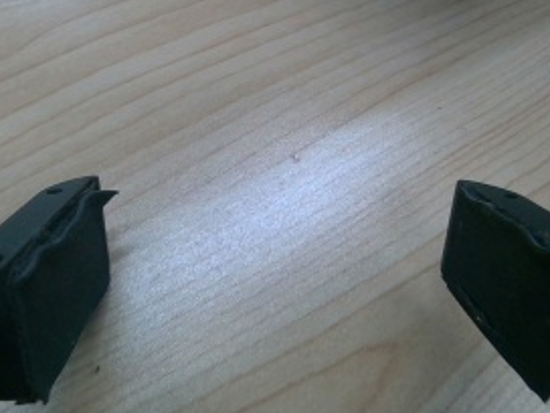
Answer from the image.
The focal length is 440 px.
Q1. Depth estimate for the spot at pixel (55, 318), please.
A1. About 7.1 cm from the camera.

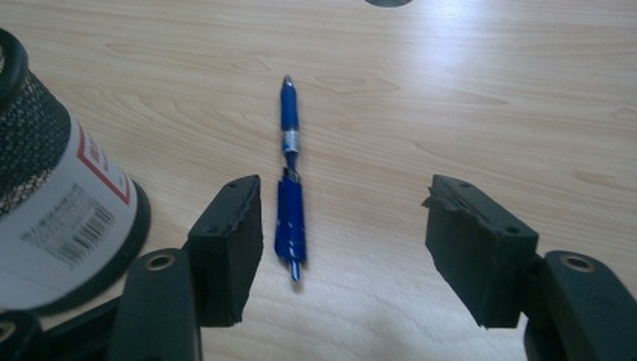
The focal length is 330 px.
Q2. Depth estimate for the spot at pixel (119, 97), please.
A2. About 24.5 cm from the camera.

